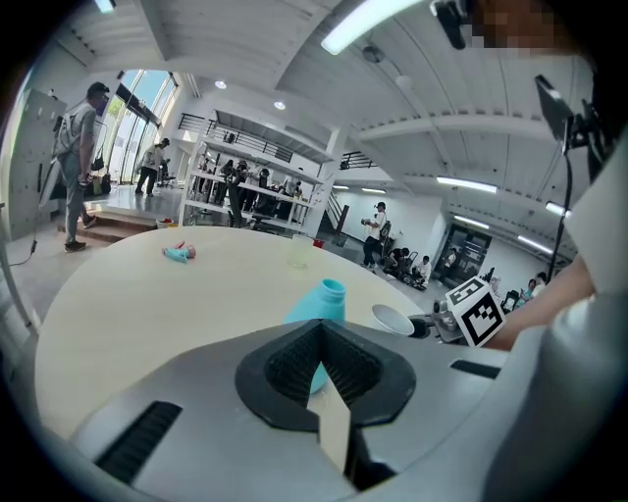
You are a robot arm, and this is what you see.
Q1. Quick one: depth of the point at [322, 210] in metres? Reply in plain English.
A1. That's 2.58 metres.

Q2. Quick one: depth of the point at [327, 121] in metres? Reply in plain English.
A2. That's 2.23 metres.

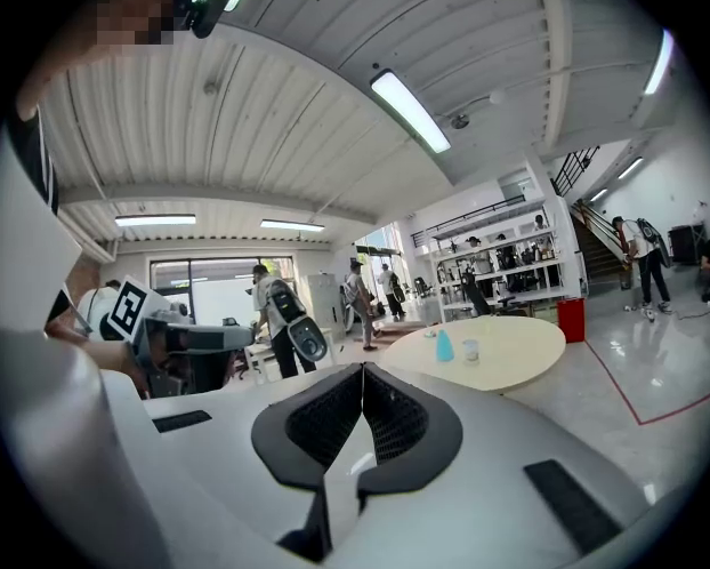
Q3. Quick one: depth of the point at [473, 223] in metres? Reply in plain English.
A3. That's 2.23 metres.

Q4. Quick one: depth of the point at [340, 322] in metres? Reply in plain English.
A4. That's 4.73 metres.

